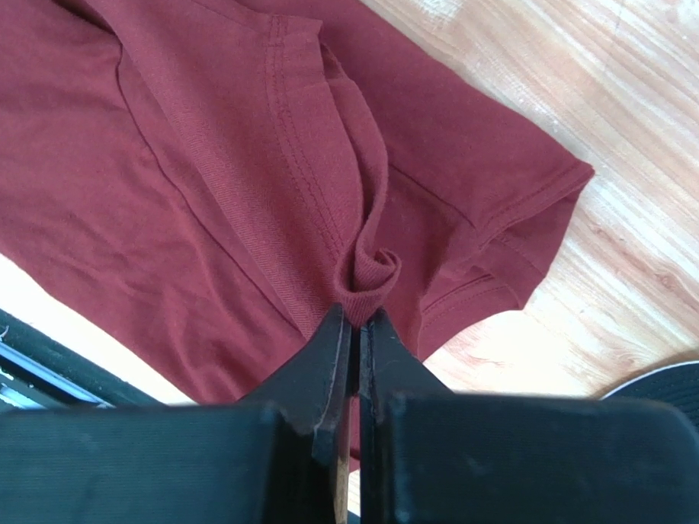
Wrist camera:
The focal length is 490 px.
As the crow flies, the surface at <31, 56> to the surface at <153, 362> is eighteen centimetres.
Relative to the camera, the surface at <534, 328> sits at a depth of thirty-one centimetres.
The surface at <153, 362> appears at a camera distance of thirty centimetres.
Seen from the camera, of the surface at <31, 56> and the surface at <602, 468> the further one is the surface at <31, 56>.
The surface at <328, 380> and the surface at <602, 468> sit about six centimetres from each other.
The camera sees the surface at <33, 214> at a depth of twenty-eight centimetres.
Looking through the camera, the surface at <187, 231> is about twenty-eight centimetres away.
